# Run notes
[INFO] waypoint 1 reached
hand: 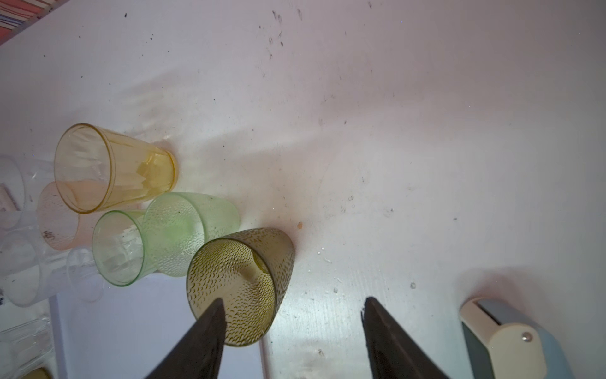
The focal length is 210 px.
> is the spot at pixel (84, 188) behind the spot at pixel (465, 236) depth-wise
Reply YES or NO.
YES
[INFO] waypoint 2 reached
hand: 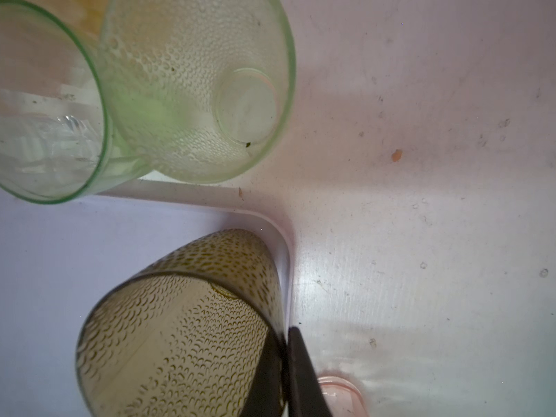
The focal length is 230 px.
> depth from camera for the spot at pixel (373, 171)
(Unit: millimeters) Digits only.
155
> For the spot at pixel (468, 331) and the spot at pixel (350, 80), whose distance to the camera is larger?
spot at pixel (468, 331)
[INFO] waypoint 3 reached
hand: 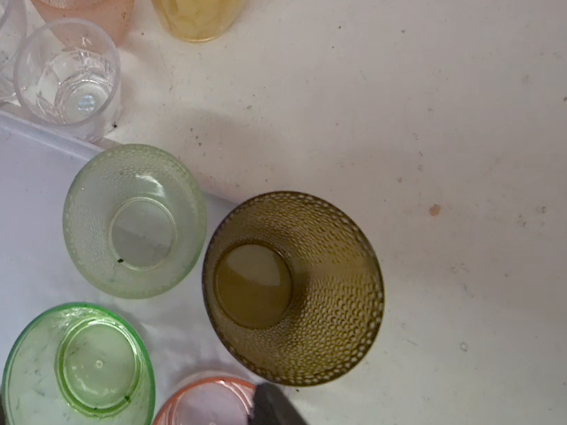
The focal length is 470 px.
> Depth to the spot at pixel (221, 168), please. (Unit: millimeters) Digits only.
322
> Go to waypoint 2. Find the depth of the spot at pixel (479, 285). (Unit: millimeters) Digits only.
163
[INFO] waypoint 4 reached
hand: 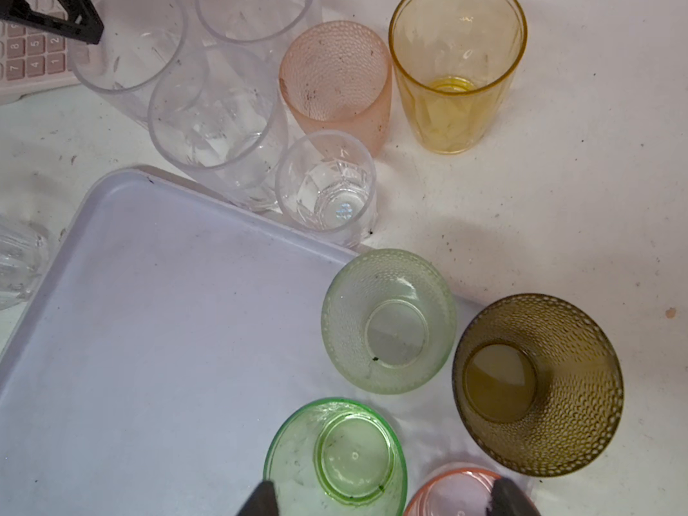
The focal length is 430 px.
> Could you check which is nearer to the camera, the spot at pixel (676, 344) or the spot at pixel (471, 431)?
spot at pixel (471, 431)
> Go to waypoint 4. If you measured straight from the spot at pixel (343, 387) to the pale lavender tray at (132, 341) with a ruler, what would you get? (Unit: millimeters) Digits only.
164
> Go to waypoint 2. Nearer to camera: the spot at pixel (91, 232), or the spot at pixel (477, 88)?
spot at pixel (477, 88)
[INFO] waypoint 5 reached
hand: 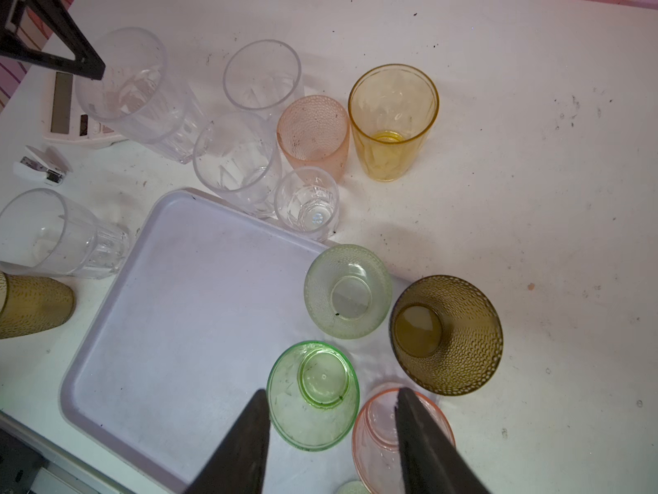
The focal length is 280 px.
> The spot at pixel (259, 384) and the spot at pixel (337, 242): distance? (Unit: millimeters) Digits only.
167
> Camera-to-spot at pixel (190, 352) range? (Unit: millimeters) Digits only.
310
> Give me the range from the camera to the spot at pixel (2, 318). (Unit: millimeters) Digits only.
264
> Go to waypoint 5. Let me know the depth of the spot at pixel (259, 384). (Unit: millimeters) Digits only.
293
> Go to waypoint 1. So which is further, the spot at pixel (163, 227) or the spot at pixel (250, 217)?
spot at pixel (250, 217)
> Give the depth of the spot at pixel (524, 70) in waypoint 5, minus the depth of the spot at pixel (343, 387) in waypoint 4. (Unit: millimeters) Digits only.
49
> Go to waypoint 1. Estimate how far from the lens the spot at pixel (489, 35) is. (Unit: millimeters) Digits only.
188
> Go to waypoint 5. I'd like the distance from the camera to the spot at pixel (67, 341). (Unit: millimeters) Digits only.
334
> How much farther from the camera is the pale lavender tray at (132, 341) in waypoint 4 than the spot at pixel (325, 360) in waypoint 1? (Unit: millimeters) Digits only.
102
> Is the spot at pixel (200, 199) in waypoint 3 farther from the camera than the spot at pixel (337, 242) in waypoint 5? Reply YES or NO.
NO
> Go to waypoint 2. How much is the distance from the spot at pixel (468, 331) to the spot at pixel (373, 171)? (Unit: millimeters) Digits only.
135
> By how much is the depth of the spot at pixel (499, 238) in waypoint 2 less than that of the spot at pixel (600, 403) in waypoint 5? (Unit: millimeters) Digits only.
104
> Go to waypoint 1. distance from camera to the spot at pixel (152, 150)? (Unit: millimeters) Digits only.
253
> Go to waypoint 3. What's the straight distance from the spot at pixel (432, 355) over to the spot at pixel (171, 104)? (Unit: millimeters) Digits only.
217
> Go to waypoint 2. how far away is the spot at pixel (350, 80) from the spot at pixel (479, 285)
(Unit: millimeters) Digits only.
160
